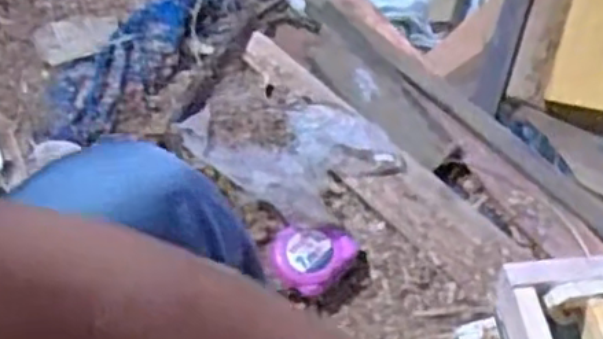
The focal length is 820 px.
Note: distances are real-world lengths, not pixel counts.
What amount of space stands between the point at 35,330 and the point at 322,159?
0.72 meters

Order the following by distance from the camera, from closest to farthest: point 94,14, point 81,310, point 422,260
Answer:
point 81,310 < point 422,260 < point 94,14

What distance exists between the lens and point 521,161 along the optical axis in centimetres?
95.1

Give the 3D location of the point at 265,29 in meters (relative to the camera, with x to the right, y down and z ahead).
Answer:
(-0.048, -0.188, 1.096)

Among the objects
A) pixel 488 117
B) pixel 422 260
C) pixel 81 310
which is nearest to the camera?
pixel 81 310

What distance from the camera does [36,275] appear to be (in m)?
0.25

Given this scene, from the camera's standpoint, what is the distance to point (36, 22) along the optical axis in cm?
113.4

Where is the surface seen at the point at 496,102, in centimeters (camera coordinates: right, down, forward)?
(23.9, -8.3, 101.1)

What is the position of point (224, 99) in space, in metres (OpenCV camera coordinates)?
(-0.095, -0.087, 1.012)

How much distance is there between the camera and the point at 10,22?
113.2cm

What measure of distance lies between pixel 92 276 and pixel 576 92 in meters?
0.83

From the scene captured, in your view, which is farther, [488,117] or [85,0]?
[85,0]

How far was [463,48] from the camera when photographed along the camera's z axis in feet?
3.57

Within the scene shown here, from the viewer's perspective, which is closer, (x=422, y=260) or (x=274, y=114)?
(x=422, y=260)

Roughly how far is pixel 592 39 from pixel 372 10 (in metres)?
0.29

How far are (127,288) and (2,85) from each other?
34.87 inches

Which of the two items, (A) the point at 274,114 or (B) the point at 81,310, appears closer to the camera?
(B) the point at 81,310

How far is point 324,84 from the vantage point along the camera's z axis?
3.394 feet

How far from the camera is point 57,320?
0.837 feet

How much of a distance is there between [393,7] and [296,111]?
0.24m

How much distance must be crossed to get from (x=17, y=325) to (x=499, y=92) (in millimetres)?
851

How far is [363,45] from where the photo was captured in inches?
40.96

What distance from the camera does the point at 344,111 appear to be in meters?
0.98
